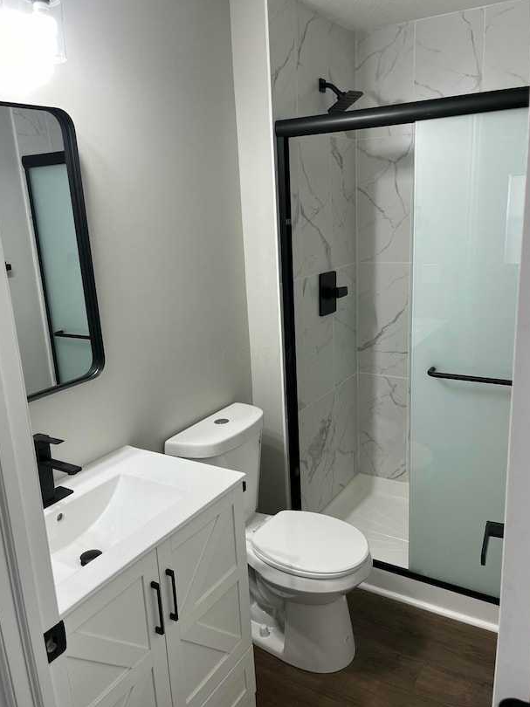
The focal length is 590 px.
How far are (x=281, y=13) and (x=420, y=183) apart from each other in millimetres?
903

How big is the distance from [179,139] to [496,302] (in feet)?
4.20

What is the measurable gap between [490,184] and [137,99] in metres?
1.22

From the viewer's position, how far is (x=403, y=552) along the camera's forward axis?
8.71 feet

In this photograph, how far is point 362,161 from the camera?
305 cm

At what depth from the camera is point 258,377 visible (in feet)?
8.73

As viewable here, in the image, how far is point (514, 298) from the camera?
2013mm

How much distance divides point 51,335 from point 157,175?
2.30 feet

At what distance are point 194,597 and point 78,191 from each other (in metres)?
1.22

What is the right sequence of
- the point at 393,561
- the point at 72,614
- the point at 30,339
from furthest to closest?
the point at 393,561
the point at 30,339
the point at 72,614

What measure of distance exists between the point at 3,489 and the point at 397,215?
255cm

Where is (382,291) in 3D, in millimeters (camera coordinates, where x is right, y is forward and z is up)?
(623, 3126, 328)

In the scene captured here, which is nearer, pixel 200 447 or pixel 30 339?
pixel 30 339

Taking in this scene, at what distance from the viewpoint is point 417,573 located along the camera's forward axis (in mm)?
2467

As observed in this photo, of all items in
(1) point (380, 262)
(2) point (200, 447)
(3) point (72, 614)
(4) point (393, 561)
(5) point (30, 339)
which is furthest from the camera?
(1) point (380, 262)

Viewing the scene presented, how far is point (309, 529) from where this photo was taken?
2.19m

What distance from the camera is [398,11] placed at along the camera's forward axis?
258cm

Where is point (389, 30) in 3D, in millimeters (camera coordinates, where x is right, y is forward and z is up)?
(596, 2806, 1541)

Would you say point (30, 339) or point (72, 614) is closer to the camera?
point (72, 614)

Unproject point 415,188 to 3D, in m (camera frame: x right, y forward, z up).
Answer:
(0.55, 2.14, 0.60)

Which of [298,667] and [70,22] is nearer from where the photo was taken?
[70,22]

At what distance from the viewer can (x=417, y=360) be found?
90.0 inches

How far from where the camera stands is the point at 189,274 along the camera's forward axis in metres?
2.25
